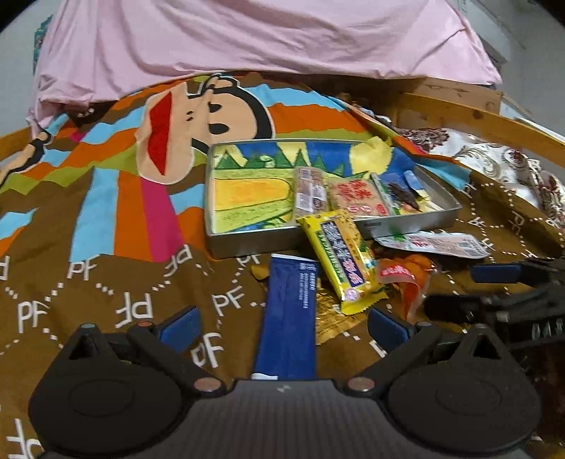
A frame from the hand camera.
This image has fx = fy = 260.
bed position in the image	(x=105, y=290)
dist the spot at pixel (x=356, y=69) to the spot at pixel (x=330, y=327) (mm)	714
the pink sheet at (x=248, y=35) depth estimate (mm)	543
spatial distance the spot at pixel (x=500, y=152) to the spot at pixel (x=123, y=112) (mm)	846
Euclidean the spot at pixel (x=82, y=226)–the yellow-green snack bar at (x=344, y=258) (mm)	272
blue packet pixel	(x=289, y=317)
